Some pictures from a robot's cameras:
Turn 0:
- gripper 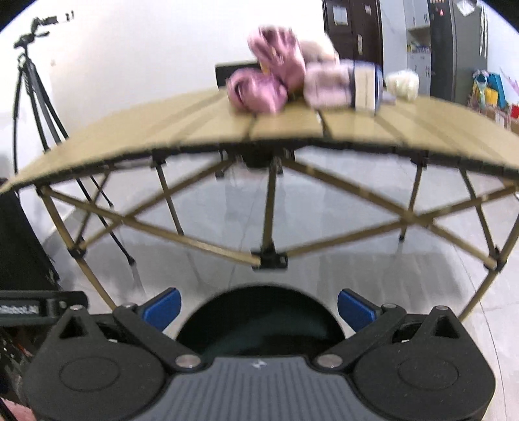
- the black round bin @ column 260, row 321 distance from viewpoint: 0.39 m
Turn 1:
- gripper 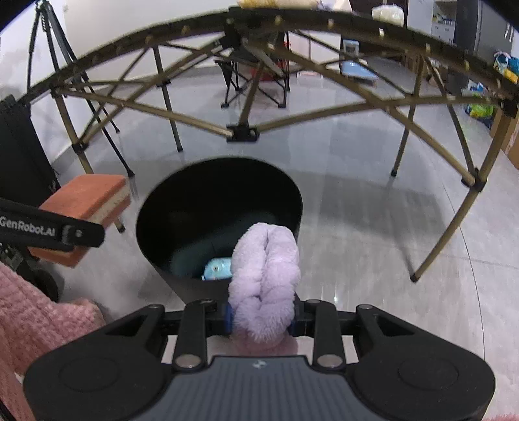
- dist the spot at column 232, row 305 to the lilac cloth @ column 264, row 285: 0.02 m
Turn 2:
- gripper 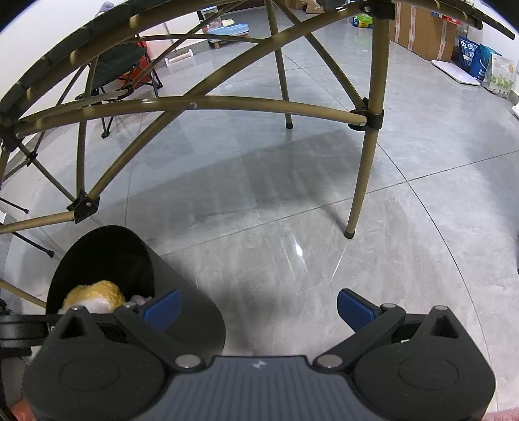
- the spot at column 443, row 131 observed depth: 0.65 m
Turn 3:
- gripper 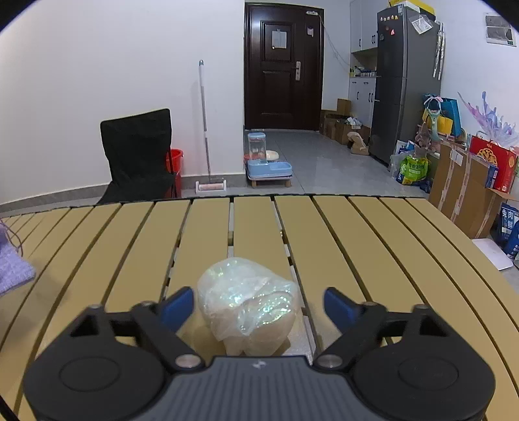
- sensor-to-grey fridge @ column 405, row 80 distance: 1.62 m
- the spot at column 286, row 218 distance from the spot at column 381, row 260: 0.13 m
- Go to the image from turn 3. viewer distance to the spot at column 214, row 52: 1.10 m
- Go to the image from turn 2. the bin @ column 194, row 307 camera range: 0.33 m
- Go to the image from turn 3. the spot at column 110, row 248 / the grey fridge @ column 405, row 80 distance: 2.52 m
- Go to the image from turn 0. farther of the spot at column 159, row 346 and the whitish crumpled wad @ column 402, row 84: the whitish crumpled wad @ column 402, row 84
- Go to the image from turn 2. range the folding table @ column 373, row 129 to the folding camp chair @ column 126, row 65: 1.19 m
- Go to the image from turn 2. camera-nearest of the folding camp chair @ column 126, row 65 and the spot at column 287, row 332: the spot at column 287, row 332
